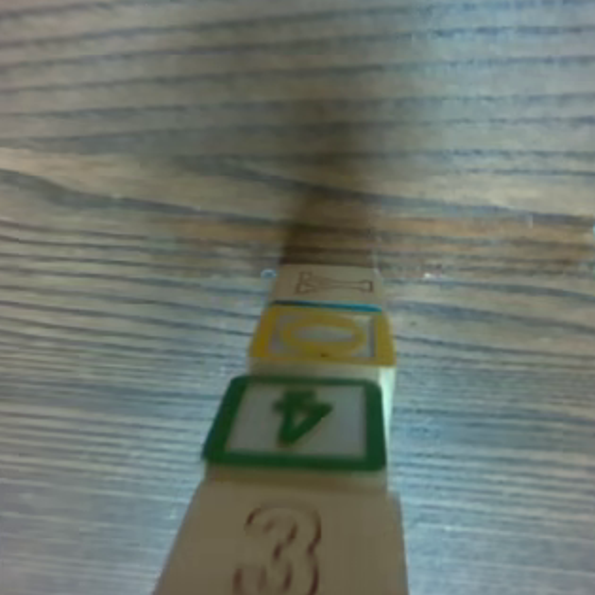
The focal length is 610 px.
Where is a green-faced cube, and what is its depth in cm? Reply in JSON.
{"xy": [297, 424], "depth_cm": 10.1}
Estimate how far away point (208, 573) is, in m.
0.07
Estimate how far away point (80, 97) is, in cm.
16.8
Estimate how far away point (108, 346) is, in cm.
19.1
